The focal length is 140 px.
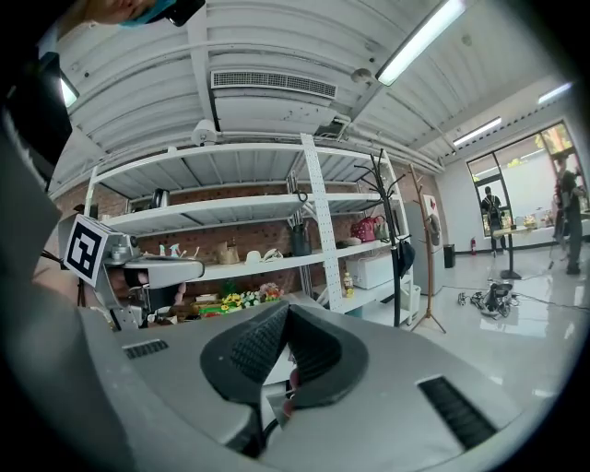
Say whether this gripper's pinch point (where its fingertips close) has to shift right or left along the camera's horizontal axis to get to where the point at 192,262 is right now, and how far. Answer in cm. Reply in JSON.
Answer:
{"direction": "left", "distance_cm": 13.5}

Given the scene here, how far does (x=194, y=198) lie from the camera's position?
129.5cm

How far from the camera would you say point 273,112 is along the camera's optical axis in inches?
47.25

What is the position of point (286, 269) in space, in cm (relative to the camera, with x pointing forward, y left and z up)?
(149.8, 6.9, -37.5)

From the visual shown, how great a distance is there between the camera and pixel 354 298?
102.4cm

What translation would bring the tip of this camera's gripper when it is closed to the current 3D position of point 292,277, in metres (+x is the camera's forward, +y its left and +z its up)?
(1.402, -0.009, -0.420)

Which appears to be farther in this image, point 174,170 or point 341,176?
point 341,176

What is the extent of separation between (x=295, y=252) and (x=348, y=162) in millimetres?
1059

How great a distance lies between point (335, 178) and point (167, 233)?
202.9 centimetres

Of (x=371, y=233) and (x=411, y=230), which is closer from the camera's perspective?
(x=371, y=233)

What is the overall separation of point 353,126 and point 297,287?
7.161 feet

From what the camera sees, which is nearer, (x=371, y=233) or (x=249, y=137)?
(x=371, y=233)

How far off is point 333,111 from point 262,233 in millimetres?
1627

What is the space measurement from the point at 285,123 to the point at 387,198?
4.626 ft

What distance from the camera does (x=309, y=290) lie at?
1443 mm

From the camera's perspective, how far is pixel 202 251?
129.2 cm

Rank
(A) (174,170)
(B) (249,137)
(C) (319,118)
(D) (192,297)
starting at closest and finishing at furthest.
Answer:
(A) (174,170) → (D) (192,297) → (C) (319,118) → (B) (249,137)

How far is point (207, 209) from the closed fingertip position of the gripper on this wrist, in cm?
84.2

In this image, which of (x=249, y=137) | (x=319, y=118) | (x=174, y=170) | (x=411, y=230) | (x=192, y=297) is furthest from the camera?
(x=411, y=230)

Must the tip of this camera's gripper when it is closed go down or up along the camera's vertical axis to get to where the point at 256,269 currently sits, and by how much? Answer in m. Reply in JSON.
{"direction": "down", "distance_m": 0.147}

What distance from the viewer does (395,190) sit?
124.1 cm

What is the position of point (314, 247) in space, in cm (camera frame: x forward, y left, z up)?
(157.3, -25.5, -13.8)

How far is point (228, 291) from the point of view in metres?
1.052

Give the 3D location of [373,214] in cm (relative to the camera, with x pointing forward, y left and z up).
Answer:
(188.4, -120.7, 31.5)

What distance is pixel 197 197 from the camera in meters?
1.306

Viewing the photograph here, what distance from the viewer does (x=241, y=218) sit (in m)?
1.289

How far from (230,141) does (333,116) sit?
1.284 m
